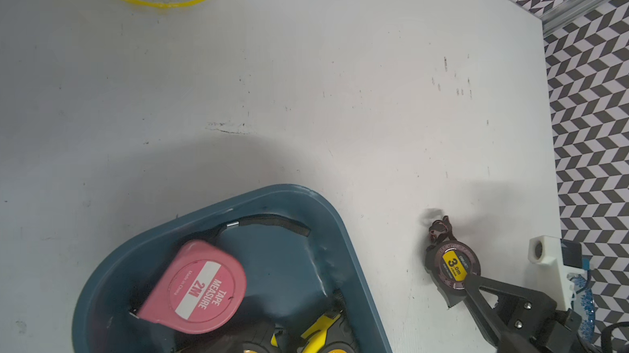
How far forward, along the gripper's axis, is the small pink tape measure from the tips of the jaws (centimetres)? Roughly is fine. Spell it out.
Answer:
eight centimetres
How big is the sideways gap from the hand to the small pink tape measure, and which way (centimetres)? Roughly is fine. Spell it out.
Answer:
left: eleven centimetres
